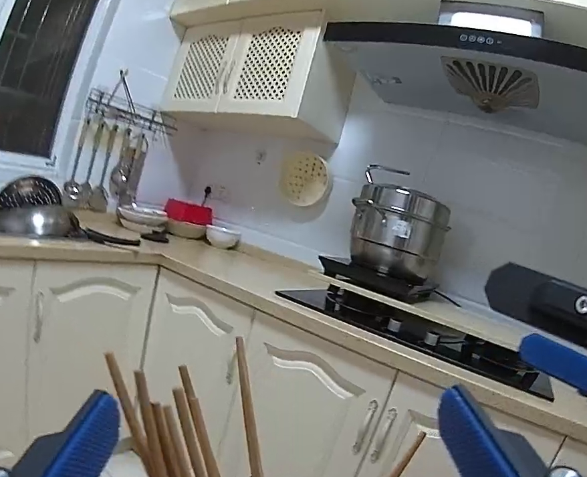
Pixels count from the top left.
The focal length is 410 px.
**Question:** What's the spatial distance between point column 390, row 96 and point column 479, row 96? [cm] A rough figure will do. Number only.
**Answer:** 41

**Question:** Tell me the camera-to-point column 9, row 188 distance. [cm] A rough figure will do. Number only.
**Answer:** 109

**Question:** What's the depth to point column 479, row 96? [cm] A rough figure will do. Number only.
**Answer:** 111

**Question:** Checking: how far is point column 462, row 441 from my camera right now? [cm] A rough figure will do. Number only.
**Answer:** 10

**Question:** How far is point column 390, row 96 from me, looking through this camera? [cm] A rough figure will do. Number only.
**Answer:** 145

